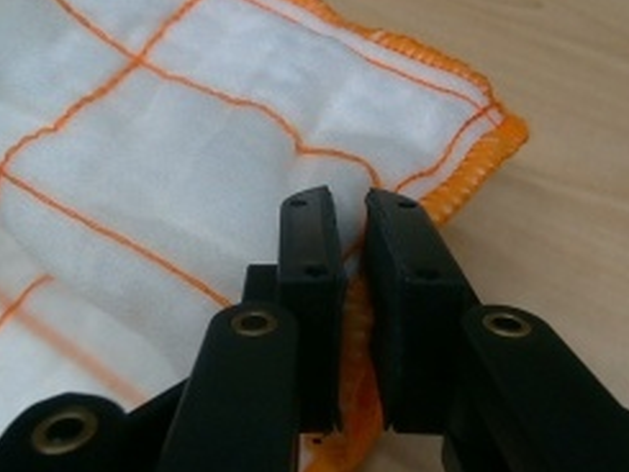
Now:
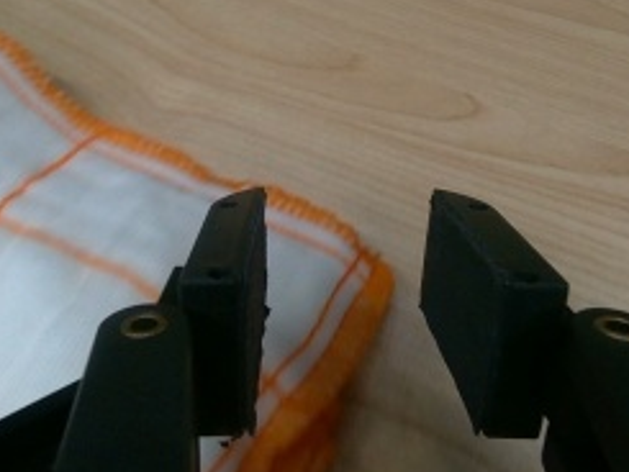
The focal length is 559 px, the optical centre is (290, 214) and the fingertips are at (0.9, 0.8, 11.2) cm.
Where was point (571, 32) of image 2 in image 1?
[612, 66]
